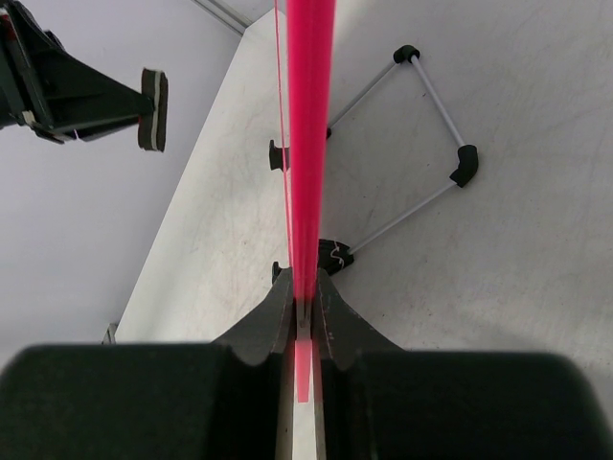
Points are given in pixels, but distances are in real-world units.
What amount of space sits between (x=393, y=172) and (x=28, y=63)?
11.62 inches

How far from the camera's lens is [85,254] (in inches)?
29.57

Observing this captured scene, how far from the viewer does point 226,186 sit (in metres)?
0.54

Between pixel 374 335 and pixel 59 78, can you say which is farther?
pixel 59 78

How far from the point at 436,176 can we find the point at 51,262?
0.76 metres

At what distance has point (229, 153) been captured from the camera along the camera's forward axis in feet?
1.92

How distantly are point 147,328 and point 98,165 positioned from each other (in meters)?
0.35

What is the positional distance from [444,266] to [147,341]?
514 mm

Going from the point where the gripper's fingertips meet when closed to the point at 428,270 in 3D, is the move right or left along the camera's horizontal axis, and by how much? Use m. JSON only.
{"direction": "right", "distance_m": 0.073}

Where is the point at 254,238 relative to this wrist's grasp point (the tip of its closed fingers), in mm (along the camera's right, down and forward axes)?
(-58, -14, 265)

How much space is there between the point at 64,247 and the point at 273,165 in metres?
0.57

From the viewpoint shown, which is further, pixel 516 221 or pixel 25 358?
pixel 516 221

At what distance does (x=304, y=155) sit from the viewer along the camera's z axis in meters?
0.07

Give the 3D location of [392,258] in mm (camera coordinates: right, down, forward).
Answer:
(56, 15, 246)

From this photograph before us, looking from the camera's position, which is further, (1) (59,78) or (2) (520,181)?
(1) (59,78)

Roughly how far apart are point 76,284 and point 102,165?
246 mm

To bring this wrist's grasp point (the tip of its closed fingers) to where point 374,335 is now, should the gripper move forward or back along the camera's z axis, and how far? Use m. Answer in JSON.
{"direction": "back", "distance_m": 0.066}

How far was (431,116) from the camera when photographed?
26.1cm

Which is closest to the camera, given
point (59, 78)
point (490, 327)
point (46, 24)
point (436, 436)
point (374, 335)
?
point (436, 436)

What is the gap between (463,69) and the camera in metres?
0.25

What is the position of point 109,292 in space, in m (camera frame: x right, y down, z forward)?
(-0.421, 0.122, 0.789)

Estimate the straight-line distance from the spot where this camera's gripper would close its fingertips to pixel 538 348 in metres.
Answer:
0.11

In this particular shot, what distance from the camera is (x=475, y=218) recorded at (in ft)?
0.68

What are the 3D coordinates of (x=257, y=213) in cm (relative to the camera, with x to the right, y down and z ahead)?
(-5.8, -2.5, 43.1)

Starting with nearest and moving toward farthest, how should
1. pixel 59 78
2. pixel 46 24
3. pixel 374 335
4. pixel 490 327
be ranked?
1. pixel 374 335
2. pixel 490 327
3. pixel 59 78
4. pixel 46 24

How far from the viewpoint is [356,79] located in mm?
358

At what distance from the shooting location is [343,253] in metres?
0.27
